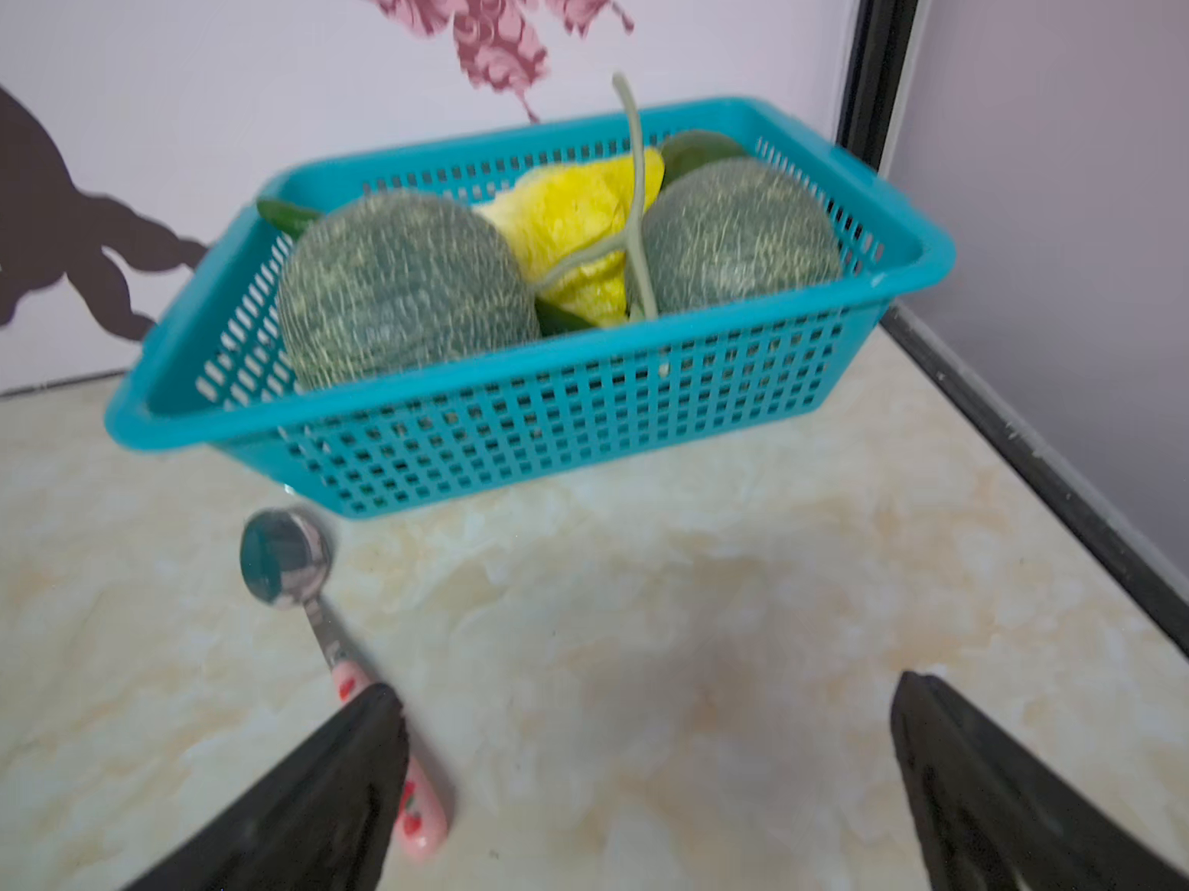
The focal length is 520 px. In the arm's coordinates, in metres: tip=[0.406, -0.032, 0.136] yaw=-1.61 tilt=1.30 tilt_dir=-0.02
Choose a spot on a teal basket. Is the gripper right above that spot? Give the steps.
Teal basket: pixel (570, 418)
Where the gripper would land: (683, 858)
Error right in the picture: about -0.046 m
Error up in the picture: about 0.143 m
Picture right, in the arm's axes = (cos(yaw), sin(yaw)) = (cos(-1.61), sin(-1.61)) = (-0.039, -0.999)
Picture up, in the arm's axes = (-sin(yaw), cos(yaw)) = (0.999, -0.039)
Move = error right * picture right + error up * picture up = -0.046 * (-0.039, -0.999) + 0.143 * (0.999, -0.039) = (0.145, 0.040) m
Goal = tip + move = (0.406, -0.032) + (0.145, 0.040) = (0.551, 0.008) m
Length of the move = sqrt(0.145^2 + 0.040^2) = 0.150 m
Lined up (within 0.02 m)? 0.150 >= 0.02, so no
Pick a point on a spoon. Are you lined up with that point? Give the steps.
Spoon: pixel (282, 565)
Where the gripper would land: (683, 858)
Error right in the picture: about -0.183 m
Error up in the picture: about 0.098 m
Picture right, in the arm's axes = (cos(yaw), sin(yaw)) = (cos(-1.61), sin(-1.61)) = (-0.039, -0.999)
Picture up, in the arm's axes = (-sin(yaw), cos(yaw)) = (0.999, -0.039)
Move = error right * picture right + error up * picture up = -0.183 * (-0.039, -0.999) + 0.098 * (0.999, -0.039) = (0.105, 0.179) m
Goal = tip + move = (0.406, -0.032) + (0.105, 0.179) = (0.511, 0.147) m
Length of the move = sqrt(0.105^2 + 0.179^2) = 0.208 m
Lined up (within 0.02 m)? 0.208 >= 0.02, so no
